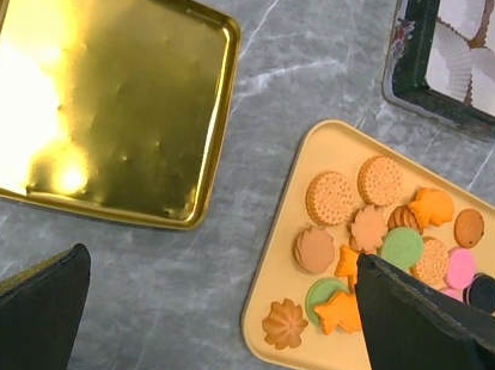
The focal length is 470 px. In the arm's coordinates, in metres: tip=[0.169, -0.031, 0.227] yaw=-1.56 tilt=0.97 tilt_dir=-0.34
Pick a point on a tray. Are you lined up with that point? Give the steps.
Tray: at (319, 359)
Going straight down, the gripper lands at: (101, 229)
Gap right in the image ≈ 0.195 m
Gap up in the image ≈ -0.122 m
Image right, in the arm's axes = (cos(yaw), sin(yaw)) = (cos(-1.56), sin(-1.56)) = (0.011, -1.000)
Image up, in the arm's axes = (-sin(yaw), cos(yaw)) = (1.000, 0.011)
Move = gap right · image right + gap up · image up = 0.195 · (0.011, -1.000) + (-0.122) · (1.000, 0.011) = (-0.120, -0.196) m
Target = tip + move = (0.169, -0.031) + (-0.120, -0.196) = (0.049, -0.227) m
Length of the move = √((-0.120)² + (-0.196)²) = 0.230 m
Lined up (within 0.02 m)? 0.230 ≥ 0.02, so no
